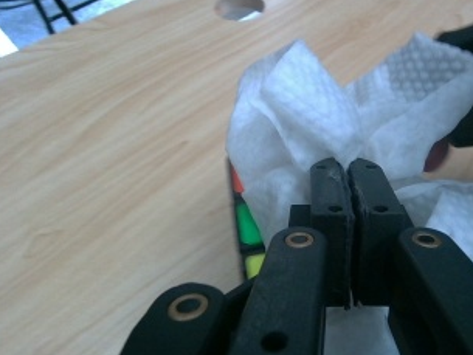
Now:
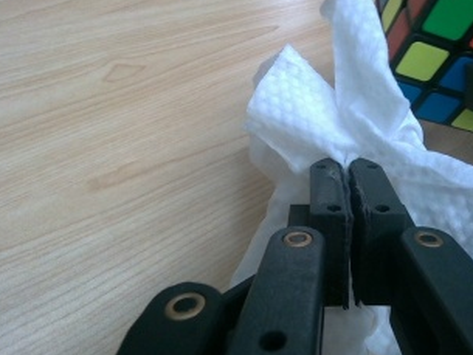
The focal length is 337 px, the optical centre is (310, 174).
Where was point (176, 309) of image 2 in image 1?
on the gripper
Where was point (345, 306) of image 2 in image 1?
on the gripper
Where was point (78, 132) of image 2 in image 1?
[0, 322]
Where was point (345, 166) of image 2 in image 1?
moved
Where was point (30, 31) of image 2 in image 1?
out of view
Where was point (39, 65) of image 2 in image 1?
out of view
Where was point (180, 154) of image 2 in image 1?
[91, 320]
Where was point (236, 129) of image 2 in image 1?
[143, 277]
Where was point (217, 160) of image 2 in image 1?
[125, 317]
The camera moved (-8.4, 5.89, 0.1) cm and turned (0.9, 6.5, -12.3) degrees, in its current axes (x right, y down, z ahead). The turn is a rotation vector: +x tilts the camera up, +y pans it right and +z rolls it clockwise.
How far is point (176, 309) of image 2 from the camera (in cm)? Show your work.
Match in image 1: it moves with the camera, so can't triangulate
Estimated depth: about 5.8 cm
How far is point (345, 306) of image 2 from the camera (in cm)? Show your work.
Match in image 1: it moves with the camera, so can't triangulate
Estimated depth: about 7.9 cm
